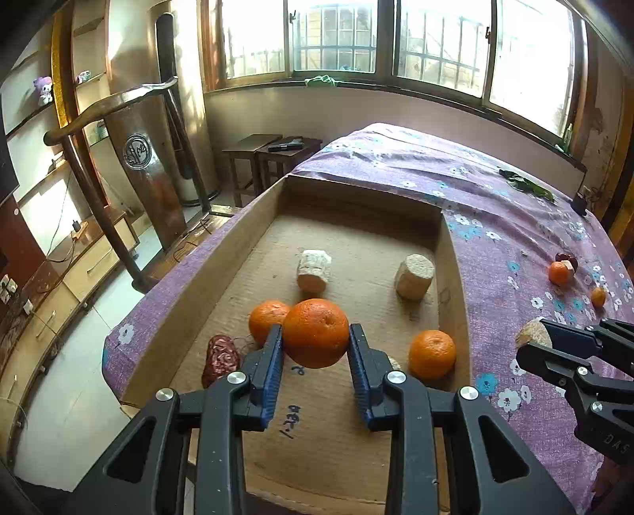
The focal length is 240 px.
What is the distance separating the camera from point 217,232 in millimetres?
280

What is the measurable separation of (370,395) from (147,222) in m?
2.025

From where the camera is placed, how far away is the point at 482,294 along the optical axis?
0.728 ft

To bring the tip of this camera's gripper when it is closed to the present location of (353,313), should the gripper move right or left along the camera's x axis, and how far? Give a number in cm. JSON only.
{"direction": "right", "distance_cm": 3.0}

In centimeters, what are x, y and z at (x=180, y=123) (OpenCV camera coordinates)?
(-43.1, -45.4, 58.3)

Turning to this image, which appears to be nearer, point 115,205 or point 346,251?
point 346,251

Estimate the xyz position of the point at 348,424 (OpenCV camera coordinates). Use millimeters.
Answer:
(20, 103, 134)

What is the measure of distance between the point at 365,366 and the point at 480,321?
0.185m

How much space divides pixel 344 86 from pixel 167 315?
1.495m

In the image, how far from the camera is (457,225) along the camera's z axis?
0.310 metres

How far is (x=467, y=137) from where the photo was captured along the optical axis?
1.023 metres

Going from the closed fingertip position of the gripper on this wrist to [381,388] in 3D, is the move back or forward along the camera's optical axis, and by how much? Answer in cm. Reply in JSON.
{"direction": "back", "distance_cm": 5.6}

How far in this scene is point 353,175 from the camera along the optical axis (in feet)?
1.301

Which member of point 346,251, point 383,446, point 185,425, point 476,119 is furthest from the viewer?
point 476,119

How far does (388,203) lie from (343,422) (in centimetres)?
24.1

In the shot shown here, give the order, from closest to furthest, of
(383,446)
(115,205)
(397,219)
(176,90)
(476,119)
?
(383,446), (397,219), (476,119), (176,90), (115,205)

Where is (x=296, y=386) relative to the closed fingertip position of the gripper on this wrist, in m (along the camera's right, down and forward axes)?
(-0.014, 0.047, 0.023)

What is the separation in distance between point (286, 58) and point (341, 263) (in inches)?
66.91

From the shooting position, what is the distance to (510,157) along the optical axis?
94.7 cm

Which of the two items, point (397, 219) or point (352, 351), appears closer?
point (352, 351)

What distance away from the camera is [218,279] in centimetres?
20.2

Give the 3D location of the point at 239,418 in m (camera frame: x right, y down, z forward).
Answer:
(-0.025, 0.049, 0.065)

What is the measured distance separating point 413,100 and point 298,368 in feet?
4.684

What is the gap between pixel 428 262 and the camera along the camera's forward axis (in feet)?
0.669

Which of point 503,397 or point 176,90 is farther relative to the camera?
point 176,90

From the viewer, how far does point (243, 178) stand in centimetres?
155.8

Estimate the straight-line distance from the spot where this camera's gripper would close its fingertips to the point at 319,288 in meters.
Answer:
0.073
